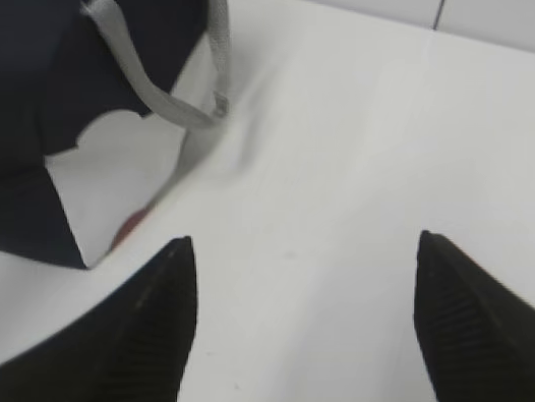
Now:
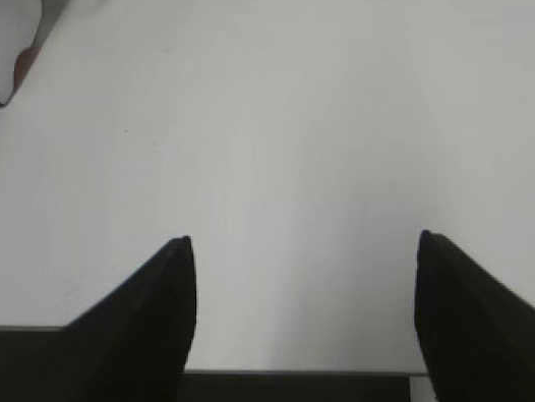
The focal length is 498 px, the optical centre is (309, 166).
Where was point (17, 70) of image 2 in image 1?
[120, 233]
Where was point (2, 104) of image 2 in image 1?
[87, 267]
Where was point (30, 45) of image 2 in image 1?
[144, 205]
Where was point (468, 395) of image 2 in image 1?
on the gripper
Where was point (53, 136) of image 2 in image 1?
hidden
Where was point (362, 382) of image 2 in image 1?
out of view
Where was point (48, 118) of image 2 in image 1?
hidden
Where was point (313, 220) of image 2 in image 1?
out of view
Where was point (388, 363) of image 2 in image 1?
out of view
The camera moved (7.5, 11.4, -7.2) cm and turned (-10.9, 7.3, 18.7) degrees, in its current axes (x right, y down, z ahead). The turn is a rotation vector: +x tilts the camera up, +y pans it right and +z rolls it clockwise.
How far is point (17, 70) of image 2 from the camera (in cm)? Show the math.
Same point in image 1: (120, 233)
Lens distortion: small
Corrected for the turn = (120, 233) rotated by (10.9, -7.3, -18.7) degrees = (67, 210)
Shift in y = 210 - 70 = 140 px
Pixels from centre = 210 - 166 = 44 px
Depth = (focal length * move down - pixels from centre * move ahead) / shift = (498 * 11.4 - 44 * (-7.2)) / 140 = (5677.2 - (-316.8)) / 140 = 5994 / 140 = 42.8 cm
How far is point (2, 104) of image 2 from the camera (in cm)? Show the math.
Same point in image 1: (87, 267)
Lens distortion: small
Corrected for the turn = (87, 267) rotated by (10.9, -7.3, -18.7) degrees = (48, 253)
Shift in y = 253 - 104 = 149 px
Pixels from centre = 253 - 166 = 87 px
Depth = (focal length * move down - pixels from centre * move ahead) / shift = (498 * 11.4 - 87 * (-7.2)) / 149 = (5677.2 - (-626.4)) / 149 = 6303.6 / 149 = 42.3 cm
